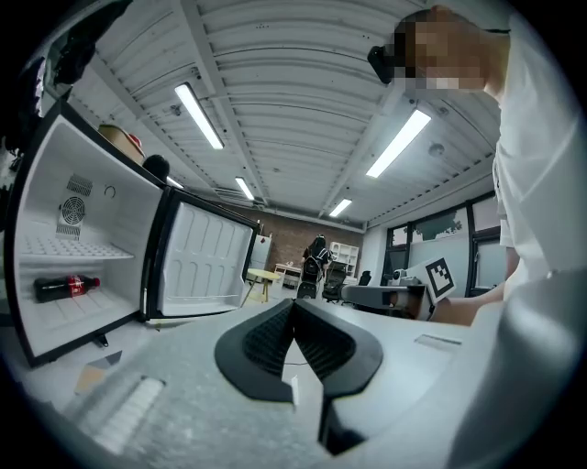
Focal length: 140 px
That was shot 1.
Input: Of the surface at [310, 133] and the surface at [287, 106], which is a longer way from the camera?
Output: The surface at [310, 133], by depth.
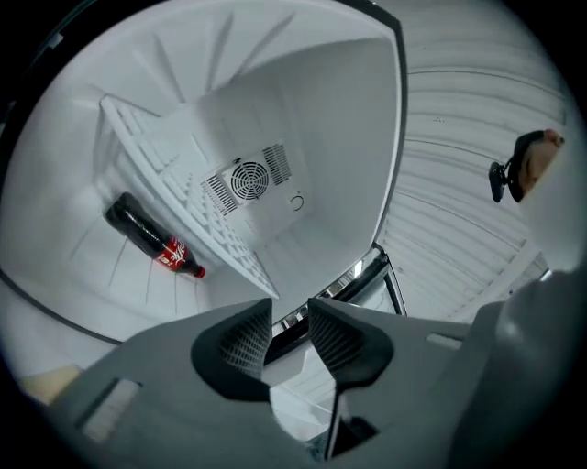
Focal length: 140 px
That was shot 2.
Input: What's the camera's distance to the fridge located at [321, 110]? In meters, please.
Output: The fridge located at [321, 110] sits about 0.17 m away.
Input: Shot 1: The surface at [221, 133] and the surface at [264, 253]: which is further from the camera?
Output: I think the surface at [264, 253].
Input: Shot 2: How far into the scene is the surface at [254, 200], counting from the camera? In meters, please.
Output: Close to 0.30 m.
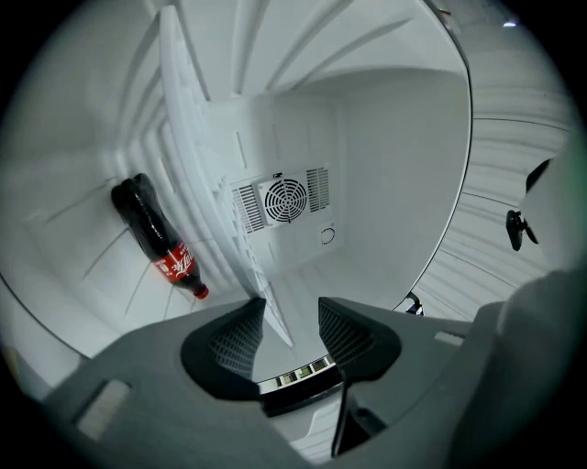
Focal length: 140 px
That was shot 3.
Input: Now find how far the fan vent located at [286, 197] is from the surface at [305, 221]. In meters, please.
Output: Around 0.07 m.
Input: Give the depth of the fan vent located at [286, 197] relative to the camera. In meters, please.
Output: The fan vent located at [286, 197] sits about 0.25 m away.
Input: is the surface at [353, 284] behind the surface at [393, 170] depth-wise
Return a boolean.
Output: true
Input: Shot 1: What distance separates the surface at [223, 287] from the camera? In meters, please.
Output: Around 0.55 m.
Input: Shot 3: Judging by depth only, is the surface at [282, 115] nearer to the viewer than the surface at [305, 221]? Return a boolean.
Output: true
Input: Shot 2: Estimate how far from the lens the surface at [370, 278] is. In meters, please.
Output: It's roughly 0.27 m from the lens.
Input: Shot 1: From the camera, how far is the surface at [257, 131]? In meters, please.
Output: Its depth is about 1.98 m.
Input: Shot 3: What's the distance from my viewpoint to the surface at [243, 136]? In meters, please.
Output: 0.18 m or so.
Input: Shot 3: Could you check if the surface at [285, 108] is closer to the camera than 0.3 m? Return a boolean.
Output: true
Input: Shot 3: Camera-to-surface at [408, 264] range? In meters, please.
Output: The surface at [408, 264] sits about 0.19 m away.
